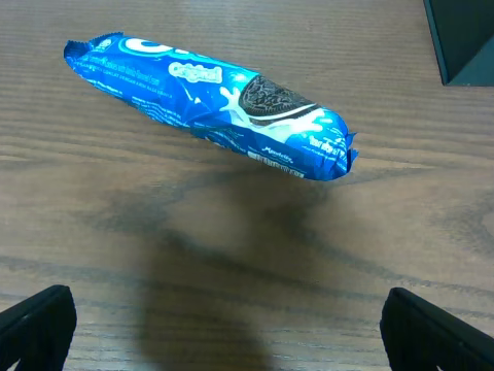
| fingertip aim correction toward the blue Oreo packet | 2 centimetres left, 3 centimetres up |
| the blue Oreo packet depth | 19 centimetres |
